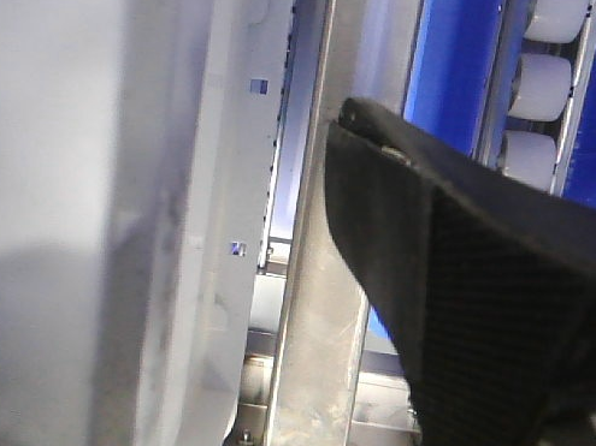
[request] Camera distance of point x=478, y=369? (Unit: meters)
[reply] Point x=478, y=369 sits 0.079 m from the camera.
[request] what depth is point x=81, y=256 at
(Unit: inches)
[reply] In this image, the depth of point x=81, y=256 is roughly 3.0 in.
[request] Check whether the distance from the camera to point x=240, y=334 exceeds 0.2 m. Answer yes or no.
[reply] Yes.
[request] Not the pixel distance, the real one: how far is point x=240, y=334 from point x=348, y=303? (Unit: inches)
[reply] The Euclidean distance from point x=240, y=334 to point x=348, y=303 measures 3.8 in.
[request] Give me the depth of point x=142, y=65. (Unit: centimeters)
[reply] Relative to the camera, point x=142, y=65 sits at a depth of 7.6 cm.
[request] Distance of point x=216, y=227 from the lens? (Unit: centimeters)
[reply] Seen from the camera, point x=216, y=227 lies at a depth of 27.4 cm.
